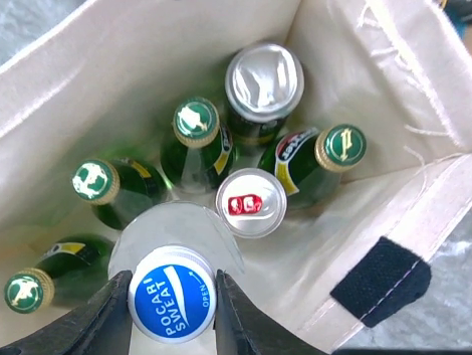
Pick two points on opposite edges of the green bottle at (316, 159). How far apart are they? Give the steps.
Actual size ~ 5.1 cm
Edges: (296, 131), (337, 186)
Size in the image = sqrt((337 - 296)**2 + (186 - 131)**2) = 69 px
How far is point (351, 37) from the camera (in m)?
0.216
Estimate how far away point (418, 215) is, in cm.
18.0
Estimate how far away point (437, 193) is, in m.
0.178
